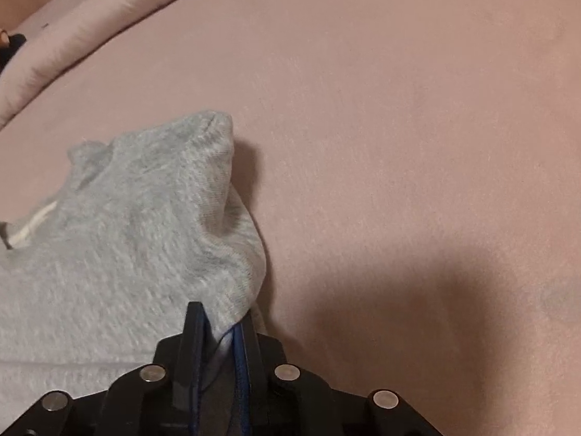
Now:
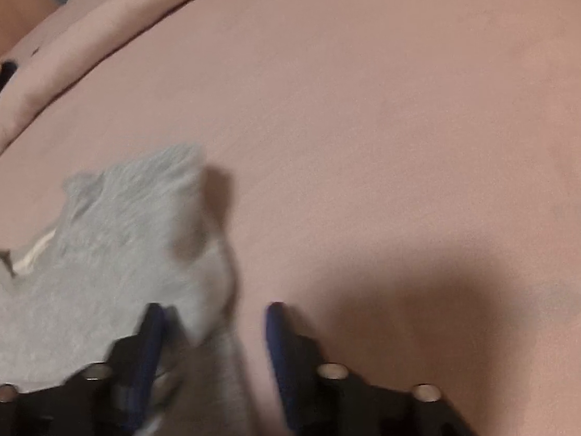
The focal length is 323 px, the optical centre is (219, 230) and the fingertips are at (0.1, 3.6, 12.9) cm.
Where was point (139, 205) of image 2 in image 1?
[156, 174]
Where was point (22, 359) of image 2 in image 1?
[25, 336]
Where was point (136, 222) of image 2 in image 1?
[151, 191]
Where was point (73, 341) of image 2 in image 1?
[84, 318]
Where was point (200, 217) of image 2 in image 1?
[229, 190]
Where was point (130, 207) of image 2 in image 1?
[145, 176]
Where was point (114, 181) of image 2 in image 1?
[125, 149]
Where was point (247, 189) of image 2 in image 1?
[273, 166]
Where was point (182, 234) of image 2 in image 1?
[213, 204]
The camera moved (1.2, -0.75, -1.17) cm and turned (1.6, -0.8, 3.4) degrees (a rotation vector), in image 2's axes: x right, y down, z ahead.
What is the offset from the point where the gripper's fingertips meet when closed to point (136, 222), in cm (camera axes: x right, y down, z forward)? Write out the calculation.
Match in image 1: (151, 191)
Lens distortion: small
Corrected for the turn = (151, 191) rotated by (-1.6, 0.8, -3.4) degrees = (154, 204)
Shift in x = 154 - 136 = 18 px
Pixels from centre = 154 - 219 = -65 px
Depth = (focal length · move right - pixels from centre · move ahead) / shift = (323 · 1.2 - (-65) · (-1.17)) / 18 = (387.6 - 76.05) / 18 = 311.55 / 18 = 17.3 cm
Right of the camera ≈ -4.6 cm
Down from the camera ≈ -0.4 cm
From the fingertips = (right, down, depth) - fingertips = (-4.6, -0.4, 17.3) - (0.1, 3.6, 12.9) = (-4.7, -4.0, 4.4) cm
Would closing now pinch that exact spot? no
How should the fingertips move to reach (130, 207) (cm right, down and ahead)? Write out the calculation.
Match in image 1: (145, 176)
Lens distortion: small
Corrected for the turn = (145, 176) rotated by (-1.6, 0.8, -3.4) degrees = (147, 190)
Shift in x = 147 - 130 = 17 px
Pixels from centre = 147 - 219 = -72 px
Depth = (focal length · move right - pixels from centre · move ahead) / shift = (323 · 1.2 - (-72) · (-1.17)) / 17 = (387.6 - 84.24) / 17 = 303.36 / 17 = 17.8 cm
Right of the camera ≈ -5.1 cm
Down from the camera ≈ -1.3 cm
From the fingertips = (right, down, depth) - fingertips = (-5.1, -1.3, 17.8) - (0.1, 3.6, 12.9) = (-5.2, -4.9, 4.9) cm
Would closing now pinch that exact spot? no
